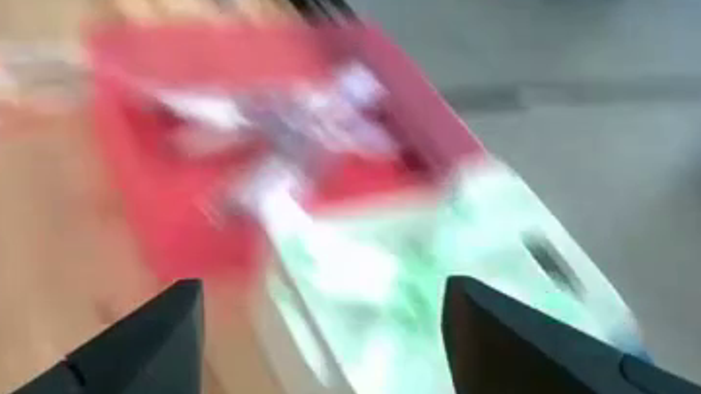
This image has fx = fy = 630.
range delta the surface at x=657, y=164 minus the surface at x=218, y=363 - 2.15 m
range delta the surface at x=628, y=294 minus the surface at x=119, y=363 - 1.86 m
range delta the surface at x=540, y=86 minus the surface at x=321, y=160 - 2.14 m
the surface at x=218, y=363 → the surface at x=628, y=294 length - 1.81 m
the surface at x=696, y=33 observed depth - 3.54 m
